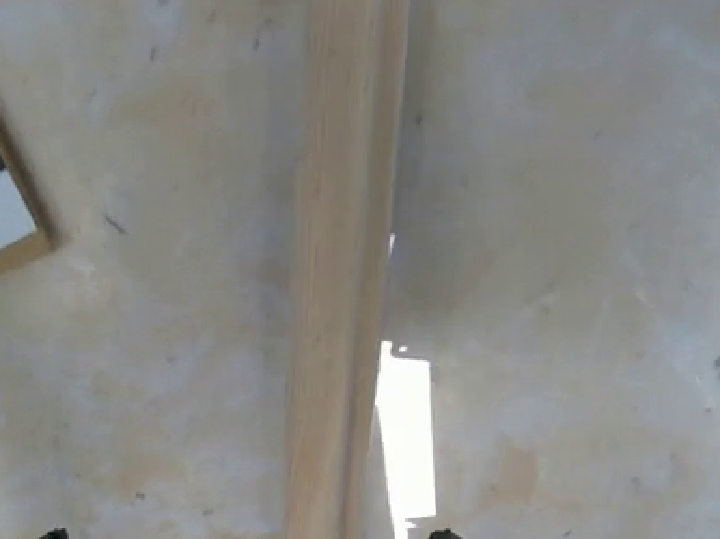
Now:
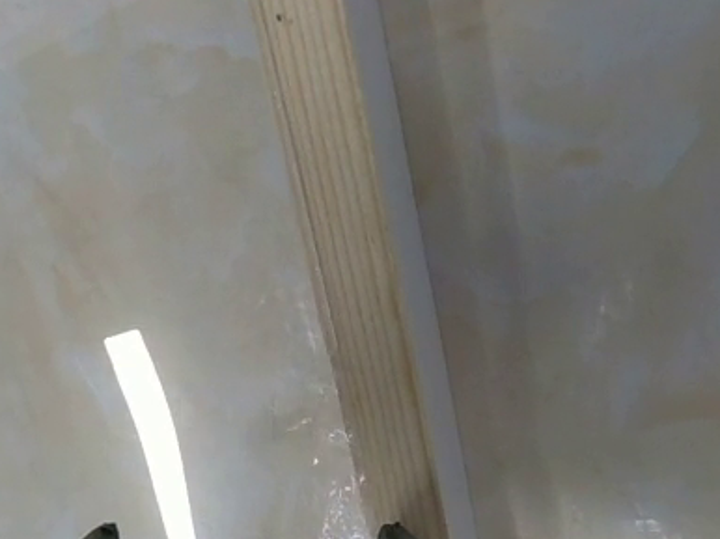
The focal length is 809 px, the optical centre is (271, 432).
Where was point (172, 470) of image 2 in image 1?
out of view
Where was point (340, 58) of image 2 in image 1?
out of view
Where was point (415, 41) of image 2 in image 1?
out of view
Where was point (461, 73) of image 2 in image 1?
out of view
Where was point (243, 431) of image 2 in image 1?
out of view
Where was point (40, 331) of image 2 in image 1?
out of view
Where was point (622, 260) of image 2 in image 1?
out of view
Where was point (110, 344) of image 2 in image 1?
out of view
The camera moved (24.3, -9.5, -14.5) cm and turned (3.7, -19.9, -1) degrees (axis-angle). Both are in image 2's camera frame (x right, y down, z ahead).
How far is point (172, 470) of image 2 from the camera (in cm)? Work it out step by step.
In image 1: out of view, so can't triangulate
Depth ≈ 21.0 cm
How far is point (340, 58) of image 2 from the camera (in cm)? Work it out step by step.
In image 1: out of view, so can't triangulate
Depth ≈ 13.6 cm
